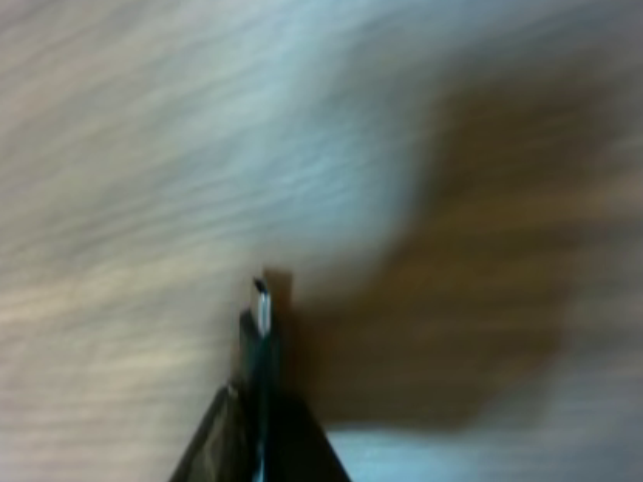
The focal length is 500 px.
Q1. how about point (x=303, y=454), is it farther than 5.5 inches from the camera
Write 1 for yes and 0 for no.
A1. 0

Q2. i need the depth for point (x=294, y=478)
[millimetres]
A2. It's 61 millimetres away.

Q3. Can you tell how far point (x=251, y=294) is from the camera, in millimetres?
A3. Roughly 96 millimetres from the viewpoint.

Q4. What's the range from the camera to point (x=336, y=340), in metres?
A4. Roughly 0.096 metres.

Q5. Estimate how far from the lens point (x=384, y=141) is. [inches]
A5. Depth: 3.3 inches.

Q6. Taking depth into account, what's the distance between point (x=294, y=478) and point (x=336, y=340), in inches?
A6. roughly 1.4 inches

